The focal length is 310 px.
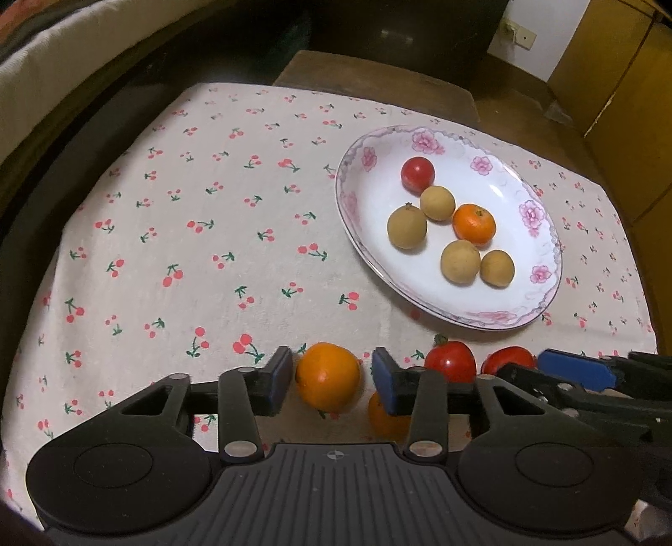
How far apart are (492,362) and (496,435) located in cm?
13.2

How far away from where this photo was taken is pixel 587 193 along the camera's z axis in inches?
11.99

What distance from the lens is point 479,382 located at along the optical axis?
9.2 centimetres

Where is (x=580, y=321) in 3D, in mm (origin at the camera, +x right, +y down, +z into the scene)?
(220, 34, 217)

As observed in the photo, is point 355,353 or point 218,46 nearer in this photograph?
point 355,353

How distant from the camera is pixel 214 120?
0.265 metres

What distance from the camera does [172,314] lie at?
0.175m

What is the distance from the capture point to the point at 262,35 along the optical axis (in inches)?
18.95

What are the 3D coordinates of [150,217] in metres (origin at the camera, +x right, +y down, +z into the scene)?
(-0.137, -0.049, 0.201)

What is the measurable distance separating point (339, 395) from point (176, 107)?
32.8cm

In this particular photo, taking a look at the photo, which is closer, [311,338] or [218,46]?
[311,338]

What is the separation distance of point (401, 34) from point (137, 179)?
0.902 meters

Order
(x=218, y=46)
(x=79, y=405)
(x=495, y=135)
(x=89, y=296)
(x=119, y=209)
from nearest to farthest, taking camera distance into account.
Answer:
(x=79, y=405)
(x=89, y=296)
(x=119, y=209)
(x=218, y=46)
(x=495, y=135)

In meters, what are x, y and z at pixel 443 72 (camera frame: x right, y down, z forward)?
(0.349, -0.679, 0.800)

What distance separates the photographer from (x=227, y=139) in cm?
25.4

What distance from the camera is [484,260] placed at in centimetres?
20.5

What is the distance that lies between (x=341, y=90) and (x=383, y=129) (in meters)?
0.156

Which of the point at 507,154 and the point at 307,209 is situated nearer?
the point at 307,209

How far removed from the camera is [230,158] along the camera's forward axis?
0.242 m

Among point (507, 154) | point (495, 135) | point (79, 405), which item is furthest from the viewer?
point (495, 135)

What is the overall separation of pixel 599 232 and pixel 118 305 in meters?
0.479

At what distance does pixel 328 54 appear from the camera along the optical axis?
39.4 centimetres

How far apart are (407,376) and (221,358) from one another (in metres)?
0.110
